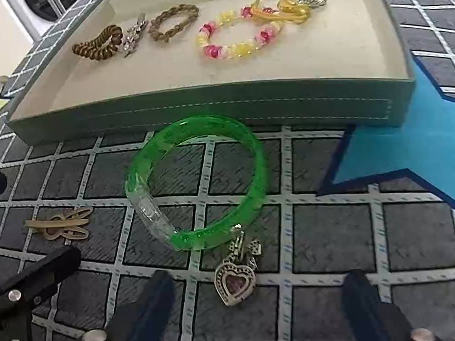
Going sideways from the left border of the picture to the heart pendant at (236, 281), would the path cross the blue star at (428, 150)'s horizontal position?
No

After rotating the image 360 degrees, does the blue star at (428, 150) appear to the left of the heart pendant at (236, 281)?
No

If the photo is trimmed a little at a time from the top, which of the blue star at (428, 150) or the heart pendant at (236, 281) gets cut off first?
The blue star

